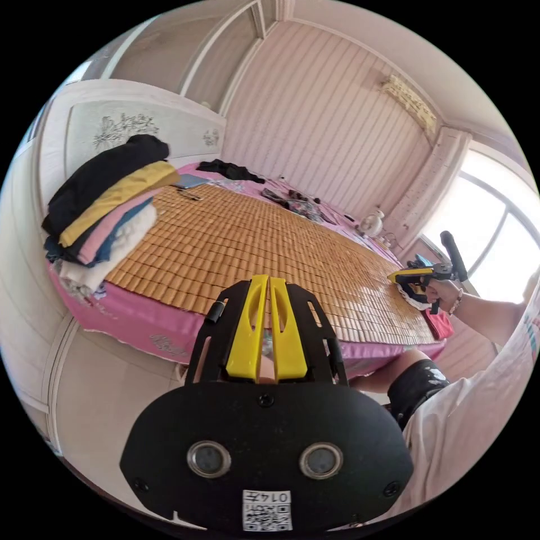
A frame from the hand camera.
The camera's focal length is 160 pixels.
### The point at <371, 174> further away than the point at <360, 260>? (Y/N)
Y

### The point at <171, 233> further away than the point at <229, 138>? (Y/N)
N

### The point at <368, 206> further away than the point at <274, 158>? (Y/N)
Y

